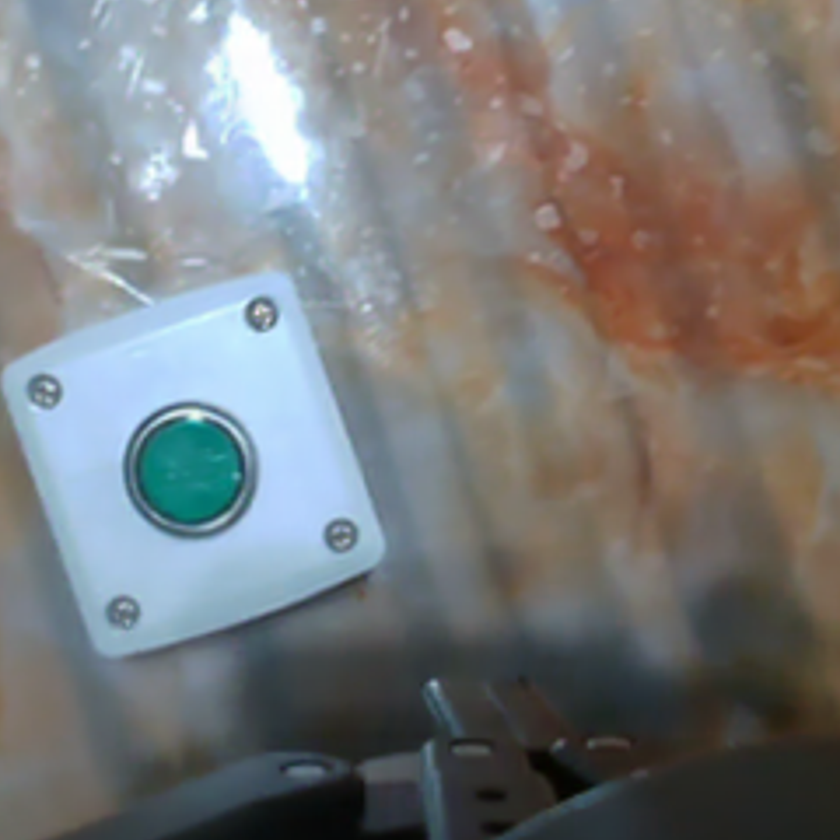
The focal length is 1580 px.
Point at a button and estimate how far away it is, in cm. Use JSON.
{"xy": [190, 467], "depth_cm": 34.3}
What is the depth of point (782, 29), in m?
0.423
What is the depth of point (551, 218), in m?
0.424
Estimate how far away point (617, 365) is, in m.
0.425
